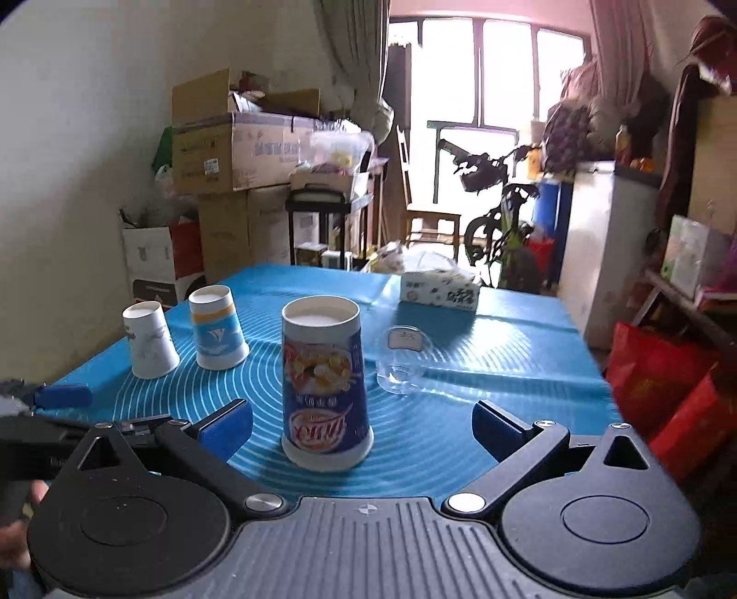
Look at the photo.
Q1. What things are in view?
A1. There are cups, a blue table covering, a white patterned box, cardboard boxes, a bicycle, a chair, curtains, a window, red bags and a gripper.

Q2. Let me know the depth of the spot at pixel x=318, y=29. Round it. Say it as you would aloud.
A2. fifty-seven inches

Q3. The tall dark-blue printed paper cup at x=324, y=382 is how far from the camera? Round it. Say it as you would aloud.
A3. nine inches

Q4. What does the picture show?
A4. A black gripper faces a blue-covered table with several upside-down cups, in a cluttered room with a bright window.

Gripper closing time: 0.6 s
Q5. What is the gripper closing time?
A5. The gripper closing time is 0.6 s.

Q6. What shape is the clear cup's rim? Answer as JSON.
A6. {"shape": "round"}

